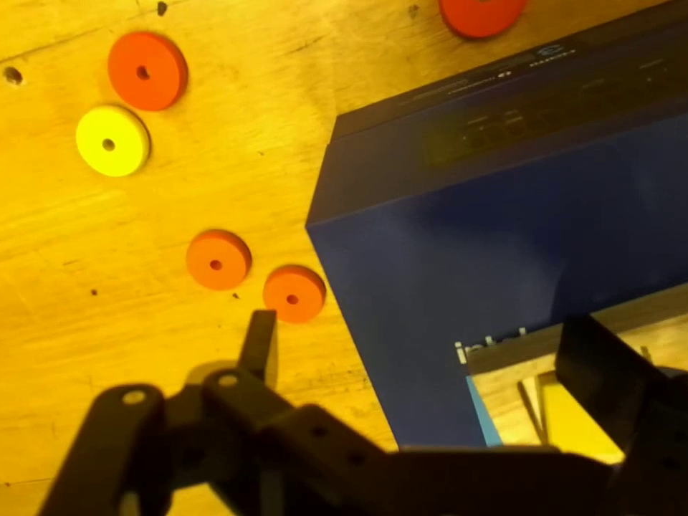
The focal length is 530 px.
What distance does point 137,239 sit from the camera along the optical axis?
312 millimetres

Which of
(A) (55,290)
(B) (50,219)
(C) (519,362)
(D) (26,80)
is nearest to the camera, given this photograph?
(C) (519,362)

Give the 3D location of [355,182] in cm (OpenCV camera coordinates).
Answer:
(0.4, -2.6, 18.1)

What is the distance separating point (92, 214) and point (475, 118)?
8.98 inches

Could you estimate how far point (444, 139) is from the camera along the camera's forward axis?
185 millimetres

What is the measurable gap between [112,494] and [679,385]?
0.377 ft

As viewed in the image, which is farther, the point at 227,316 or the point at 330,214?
the point at 227,316

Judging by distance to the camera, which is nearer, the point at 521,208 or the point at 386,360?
the point at 521,208

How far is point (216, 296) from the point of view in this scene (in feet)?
1.085

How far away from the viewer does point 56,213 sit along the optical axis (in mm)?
306

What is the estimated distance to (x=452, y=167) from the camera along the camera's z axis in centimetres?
16.2

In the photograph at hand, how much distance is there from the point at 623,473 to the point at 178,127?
0.833 ft

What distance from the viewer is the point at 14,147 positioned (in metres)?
0.286

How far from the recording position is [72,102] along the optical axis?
0.271 metres

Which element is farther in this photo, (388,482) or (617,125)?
(617,125)

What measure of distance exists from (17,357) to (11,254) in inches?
3.59

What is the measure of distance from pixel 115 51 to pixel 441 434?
0.227 m

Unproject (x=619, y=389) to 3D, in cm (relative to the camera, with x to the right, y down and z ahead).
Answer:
(6.8, 3.2, 13.3)

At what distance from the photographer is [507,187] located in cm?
15.1

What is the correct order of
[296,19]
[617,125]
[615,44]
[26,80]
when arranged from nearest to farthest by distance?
[617,125], [615,44], [296,19], [26,80]

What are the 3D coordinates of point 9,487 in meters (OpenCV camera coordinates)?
(-0.294, 0.202, 0.449)

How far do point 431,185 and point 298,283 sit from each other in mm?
168

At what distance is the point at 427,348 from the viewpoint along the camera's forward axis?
183 mm
